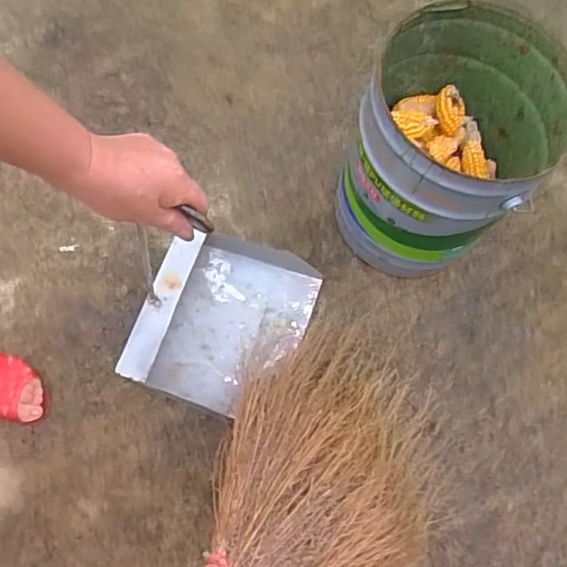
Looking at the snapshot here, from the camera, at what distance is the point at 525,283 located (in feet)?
3.246

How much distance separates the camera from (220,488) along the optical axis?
2.211 ft

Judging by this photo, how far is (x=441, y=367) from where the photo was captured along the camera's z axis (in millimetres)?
936

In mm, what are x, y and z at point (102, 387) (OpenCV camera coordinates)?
(-304, 175, 895)

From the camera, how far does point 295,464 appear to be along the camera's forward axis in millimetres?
727

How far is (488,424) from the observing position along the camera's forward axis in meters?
0.904

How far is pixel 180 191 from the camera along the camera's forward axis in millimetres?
408

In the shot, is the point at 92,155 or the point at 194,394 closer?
the point at 92,155

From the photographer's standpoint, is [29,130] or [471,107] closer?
[29,130]

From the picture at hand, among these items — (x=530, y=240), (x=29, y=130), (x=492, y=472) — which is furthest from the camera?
(x=530, y=240)

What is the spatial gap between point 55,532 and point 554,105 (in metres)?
0.980

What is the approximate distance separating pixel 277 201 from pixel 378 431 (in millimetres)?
460

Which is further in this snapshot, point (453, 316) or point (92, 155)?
point (453, 316)

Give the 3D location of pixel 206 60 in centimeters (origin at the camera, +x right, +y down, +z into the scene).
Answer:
(-15.9, -46.1, 111.8)

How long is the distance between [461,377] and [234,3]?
92.3 cm

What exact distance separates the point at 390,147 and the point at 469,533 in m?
0.626

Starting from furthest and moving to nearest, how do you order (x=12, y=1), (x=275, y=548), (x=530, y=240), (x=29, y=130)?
1. (x=12, y=1)
2. (x=530, y=240)
3. (x=275, y=548)
4. (x=29, y=130)

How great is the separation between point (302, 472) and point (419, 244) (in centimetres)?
38.8

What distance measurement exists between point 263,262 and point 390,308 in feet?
0.797

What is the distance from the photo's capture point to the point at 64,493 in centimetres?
83.7

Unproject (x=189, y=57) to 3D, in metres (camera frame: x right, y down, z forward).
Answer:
(-0.196, -0.468, 1.120)

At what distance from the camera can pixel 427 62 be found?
83.8 centimetres

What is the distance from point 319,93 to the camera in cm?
110.0
